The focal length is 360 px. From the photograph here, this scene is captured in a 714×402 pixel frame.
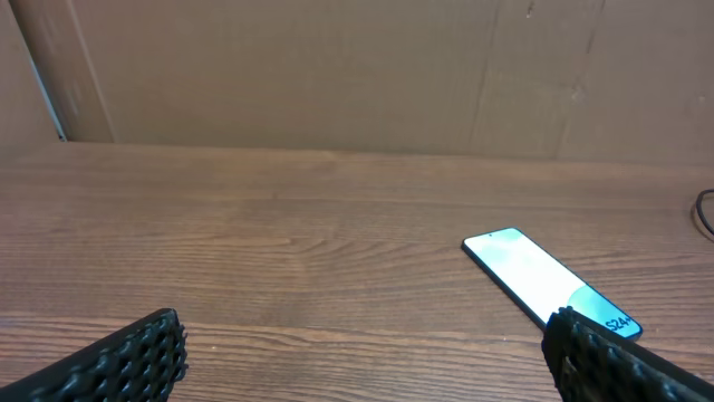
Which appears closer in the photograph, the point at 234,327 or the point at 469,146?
the point at 234,327

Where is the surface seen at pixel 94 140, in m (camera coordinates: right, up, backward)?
(-0.489, 0.114, -0.666)

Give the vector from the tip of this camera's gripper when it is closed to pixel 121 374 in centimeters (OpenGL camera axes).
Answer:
(-4.8, -0.2, 2.1)

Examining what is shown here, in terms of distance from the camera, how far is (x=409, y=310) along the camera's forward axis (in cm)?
31.7

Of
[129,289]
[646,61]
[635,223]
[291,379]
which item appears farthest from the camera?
[646,61]

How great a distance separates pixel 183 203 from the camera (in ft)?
1.52

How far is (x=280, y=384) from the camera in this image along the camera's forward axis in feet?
0.84

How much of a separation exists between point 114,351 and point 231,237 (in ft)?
1.13

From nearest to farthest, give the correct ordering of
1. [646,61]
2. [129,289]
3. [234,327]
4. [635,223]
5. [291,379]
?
[291,379]
[234,327]
[129,289]
[635,223]
[646,61]

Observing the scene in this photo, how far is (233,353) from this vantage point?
27.7 centimetres

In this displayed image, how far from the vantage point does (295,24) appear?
0.54 m

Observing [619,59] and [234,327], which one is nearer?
[234,327]

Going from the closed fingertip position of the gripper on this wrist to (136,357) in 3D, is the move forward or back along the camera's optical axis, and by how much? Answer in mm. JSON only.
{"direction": "back", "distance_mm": 17}

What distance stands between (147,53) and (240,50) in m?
0.15

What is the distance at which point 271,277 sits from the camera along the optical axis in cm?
35.0

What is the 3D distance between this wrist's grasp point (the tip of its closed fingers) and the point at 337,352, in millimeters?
203

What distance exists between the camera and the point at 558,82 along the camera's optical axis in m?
0.55

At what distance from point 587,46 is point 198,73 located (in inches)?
23.63

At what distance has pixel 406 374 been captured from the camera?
265 mm

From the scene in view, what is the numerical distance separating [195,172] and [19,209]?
208mm

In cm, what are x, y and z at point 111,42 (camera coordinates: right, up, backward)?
(-39.6, 25.4, -57.5)

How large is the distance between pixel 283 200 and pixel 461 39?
1.144 ft

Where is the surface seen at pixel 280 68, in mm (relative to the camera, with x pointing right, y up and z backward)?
(-123, 210, -573)

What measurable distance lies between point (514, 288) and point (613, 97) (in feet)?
1.38

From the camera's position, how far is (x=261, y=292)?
1.094ft

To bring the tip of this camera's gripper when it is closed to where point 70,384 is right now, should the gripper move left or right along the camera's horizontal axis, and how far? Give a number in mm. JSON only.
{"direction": "left", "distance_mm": 48}
